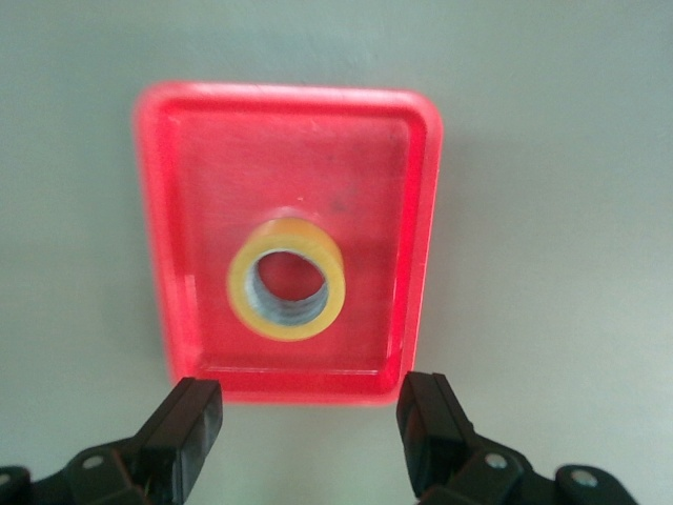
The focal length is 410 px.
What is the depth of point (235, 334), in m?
0.459
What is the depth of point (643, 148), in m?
0.389
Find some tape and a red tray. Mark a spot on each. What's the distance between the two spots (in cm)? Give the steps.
Tape: pixel (277, 318), depth ≈ 41.3 cm
Red tray: pixel (237, 157), depth ≈ 38.6 cm
Gap in the image plane ≈ 16.1 cm
Depth gap = 41.3 − 38.6 = 2.7 cm
Total distance = √(gap in the image plane² + depth gap²) = √(16.1² + 2.7²) = 16.3 cm
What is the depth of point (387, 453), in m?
0.528
